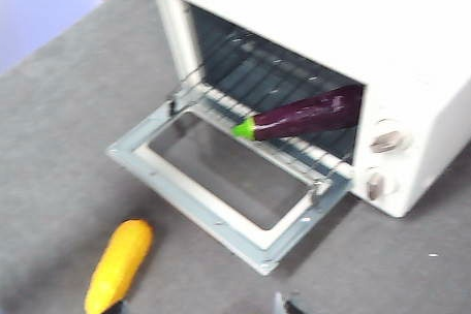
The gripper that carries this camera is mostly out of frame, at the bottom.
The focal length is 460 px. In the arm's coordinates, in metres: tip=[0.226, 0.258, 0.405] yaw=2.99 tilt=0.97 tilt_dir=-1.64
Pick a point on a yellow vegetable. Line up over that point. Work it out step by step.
Yellow vegetable: pixel (120, 265)
Spot straight below the gripper: below the image
Error right in the image: about -0.140 m
Error up in the image: about 0.213 m
Image right, in the arm's axes = (cos(yaw), sin(yaw)) = (cos(2.99), sin(2.99)) = (-0.989, 0.151)
Image up, in the arm's axes = (-sin(yaw), cos(yaw)) = (-0.151, -0.989)
Move = error right * image right + error up * image up = -0.140 * (-0.989, 0.151) + 0.213 * (-0.151, -0.989) = (0.106, -0.232) m
Goal = tip + move = (0.226, 0.258) + (0.106, -0.232) = (0.332, 0.026) m
Length of the move = sqrt(0.106^2 + (-0.232)^2) = 0.255 m
Already lined up (within 0.02 m)? 0.255 >= 0.02, so no
